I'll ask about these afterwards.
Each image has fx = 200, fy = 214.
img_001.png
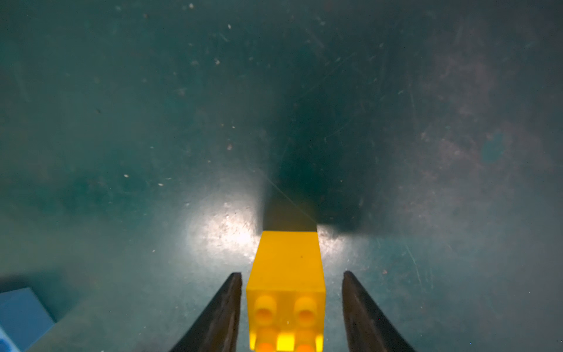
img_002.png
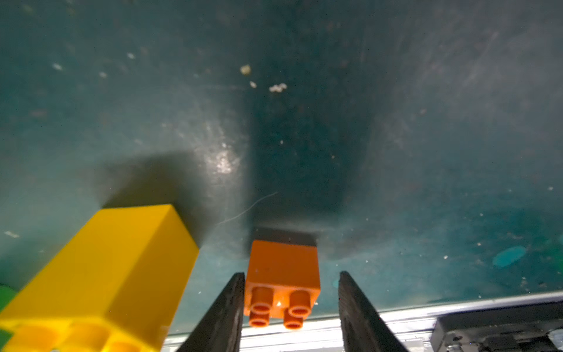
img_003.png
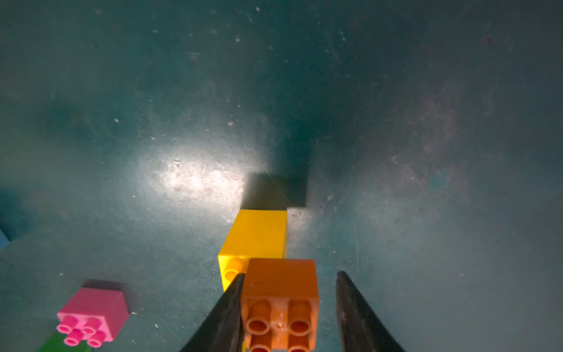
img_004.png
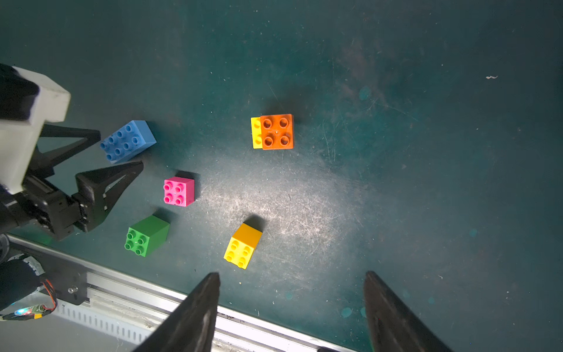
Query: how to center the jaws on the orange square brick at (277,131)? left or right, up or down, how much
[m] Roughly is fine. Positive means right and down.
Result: (-0.01, -0.03)
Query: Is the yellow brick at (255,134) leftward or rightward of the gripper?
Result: left
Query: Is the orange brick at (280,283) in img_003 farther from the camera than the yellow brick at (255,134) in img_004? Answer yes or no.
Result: no
